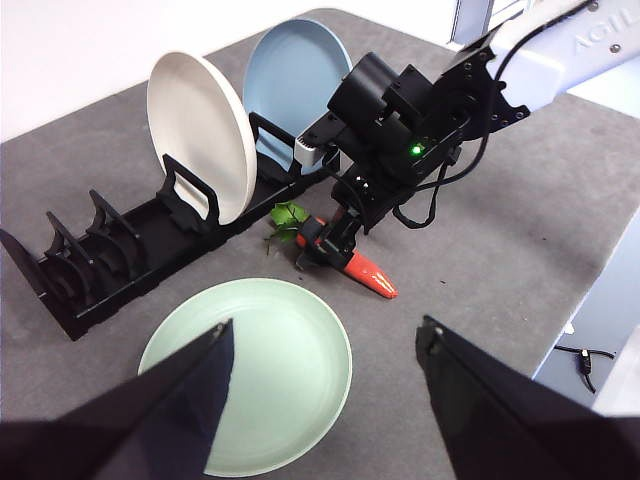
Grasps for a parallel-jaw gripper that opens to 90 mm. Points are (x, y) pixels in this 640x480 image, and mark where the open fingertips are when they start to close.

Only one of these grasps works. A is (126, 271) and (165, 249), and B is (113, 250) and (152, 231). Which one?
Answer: B

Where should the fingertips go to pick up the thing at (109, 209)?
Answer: [[110, 249], [142, 220]]

